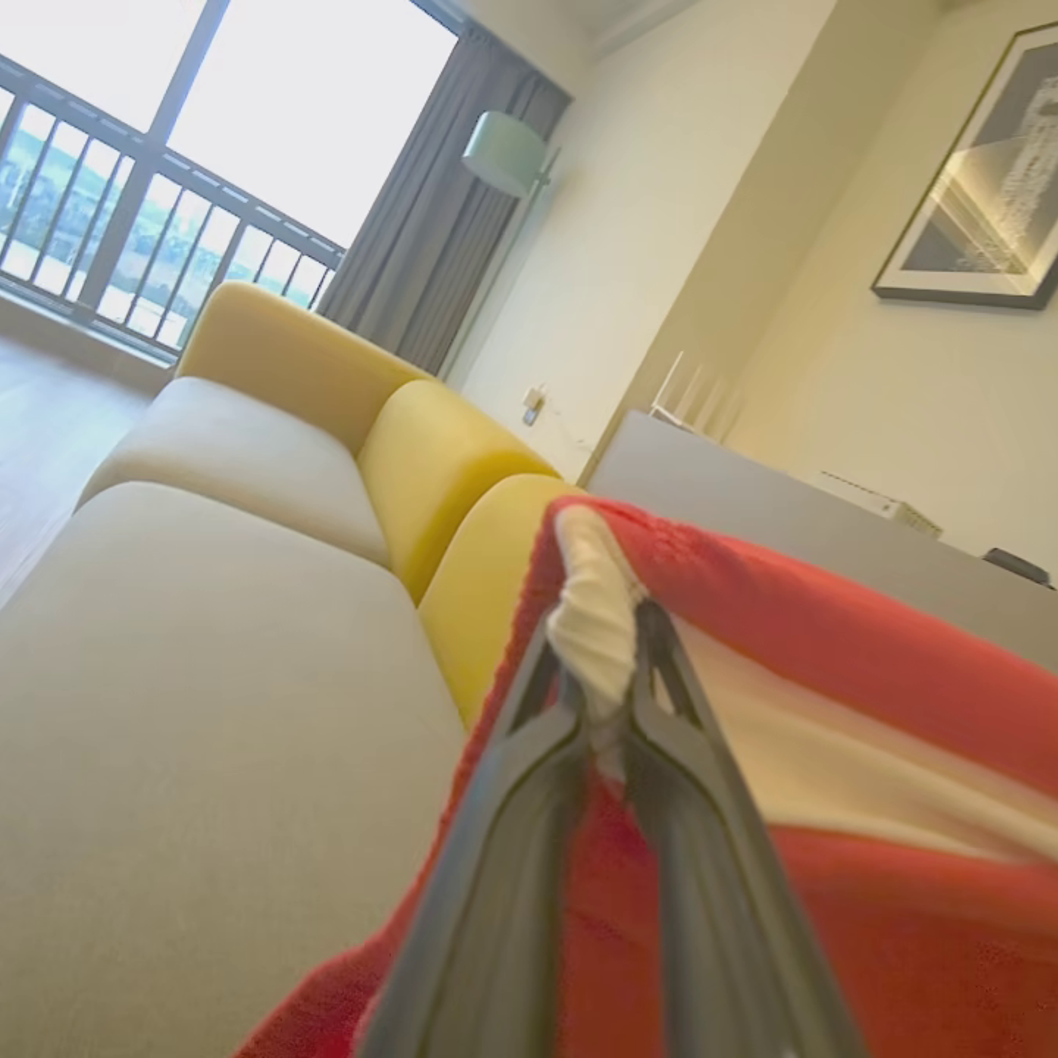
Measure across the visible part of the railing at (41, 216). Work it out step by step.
Physical size: about 69.5 cm
Endpoints: (6, 284), (98, 110)
Size in pixels = sqrt((98 - 6)^2 + (284 - 110)^2) = 197 px
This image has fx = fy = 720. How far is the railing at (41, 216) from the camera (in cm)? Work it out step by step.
Distance = focal length * physical size / size in pixels = 720 * 69.5 / 197 = 254.0 cm
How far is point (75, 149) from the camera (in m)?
2.46
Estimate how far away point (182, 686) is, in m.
0.73
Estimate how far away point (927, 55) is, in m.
1.74
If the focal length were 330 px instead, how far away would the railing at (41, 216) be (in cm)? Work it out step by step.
Distance = focal length * physical size / size in pixels = 330 * 69.5 / 197 = 116.4 cm
